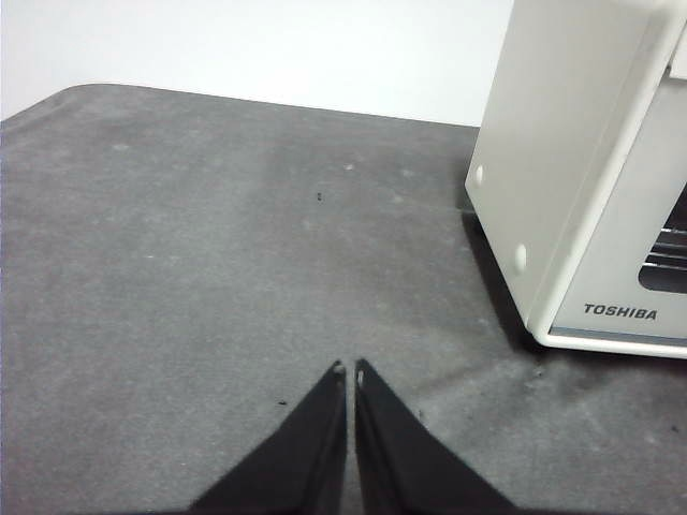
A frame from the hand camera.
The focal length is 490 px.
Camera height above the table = 20.8 centimeters
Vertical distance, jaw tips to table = 11.6 centimeters
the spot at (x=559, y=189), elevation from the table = 10.8 centimeters
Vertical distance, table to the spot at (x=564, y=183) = 11.3 centimeters
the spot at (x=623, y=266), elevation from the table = 8.1 centimeters
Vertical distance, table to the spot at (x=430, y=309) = 0.0 centimeters
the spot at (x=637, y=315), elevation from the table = 5.1 centimeters
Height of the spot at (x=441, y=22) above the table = 12.6 centimeters
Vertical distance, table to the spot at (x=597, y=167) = 13.1 centimeters
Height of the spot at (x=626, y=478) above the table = 0.0 centimeters
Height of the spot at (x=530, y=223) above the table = 7.6 centimeters
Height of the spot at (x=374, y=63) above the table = 6.9 centimeters
